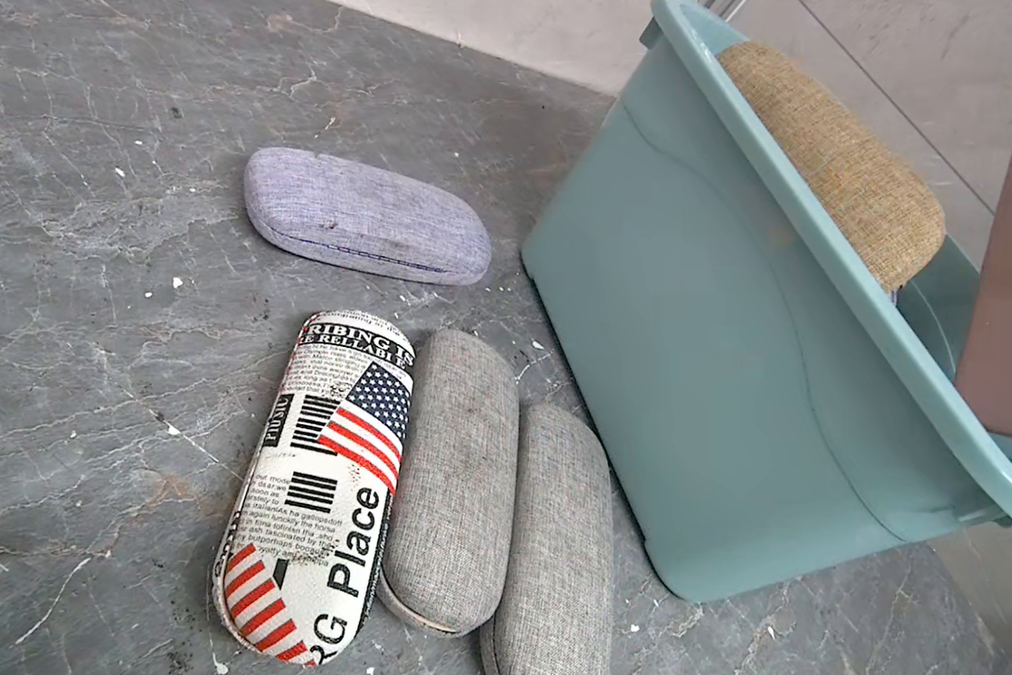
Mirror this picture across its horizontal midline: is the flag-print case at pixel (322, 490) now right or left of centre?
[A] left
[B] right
A

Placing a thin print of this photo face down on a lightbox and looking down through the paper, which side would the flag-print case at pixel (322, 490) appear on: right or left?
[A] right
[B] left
A

